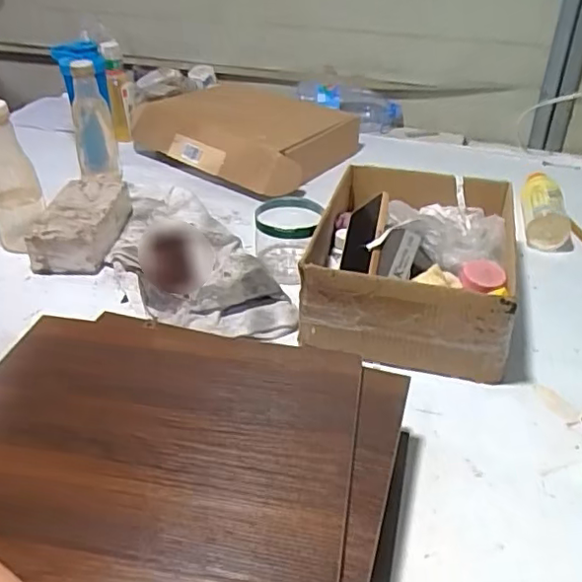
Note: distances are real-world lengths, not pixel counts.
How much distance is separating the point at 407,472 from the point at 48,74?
6.956 feet

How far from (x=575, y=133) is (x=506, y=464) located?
0.972 metres

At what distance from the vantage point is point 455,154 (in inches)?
52.94

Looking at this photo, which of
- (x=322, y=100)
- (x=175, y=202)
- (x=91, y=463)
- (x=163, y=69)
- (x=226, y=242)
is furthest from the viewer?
(x=163, y=69)

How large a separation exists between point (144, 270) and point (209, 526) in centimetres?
52.9

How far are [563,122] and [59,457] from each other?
44.64 inches

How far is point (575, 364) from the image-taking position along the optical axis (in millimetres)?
758

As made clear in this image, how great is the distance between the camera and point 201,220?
1038 mm

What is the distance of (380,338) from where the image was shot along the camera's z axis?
71.0 cm

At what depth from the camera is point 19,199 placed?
969 millimetres

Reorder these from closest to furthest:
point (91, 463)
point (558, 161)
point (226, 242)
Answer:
point (91, 463) → point (226, 242) → point (558, 161)

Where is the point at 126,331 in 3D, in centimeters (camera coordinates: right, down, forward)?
(-17.9, 4.5, 64.3)

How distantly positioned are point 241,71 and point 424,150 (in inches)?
25.13

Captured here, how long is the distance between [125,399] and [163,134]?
965mm

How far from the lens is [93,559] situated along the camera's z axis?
0.403 meters

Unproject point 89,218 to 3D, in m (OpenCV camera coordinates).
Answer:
(-0.319, -0.115, 0.933)

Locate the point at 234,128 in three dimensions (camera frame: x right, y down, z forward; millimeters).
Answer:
(-114, -325, 1184)

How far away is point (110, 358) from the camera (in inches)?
23.31

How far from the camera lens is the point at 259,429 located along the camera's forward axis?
1.660 ft

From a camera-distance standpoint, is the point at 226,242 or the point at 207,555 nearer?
the point at 207,555

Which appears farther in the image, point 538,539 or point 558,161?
point 558,161

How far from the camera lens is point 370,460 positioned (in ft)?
1.606

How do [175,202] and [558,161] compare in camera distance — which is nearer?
[175,202]
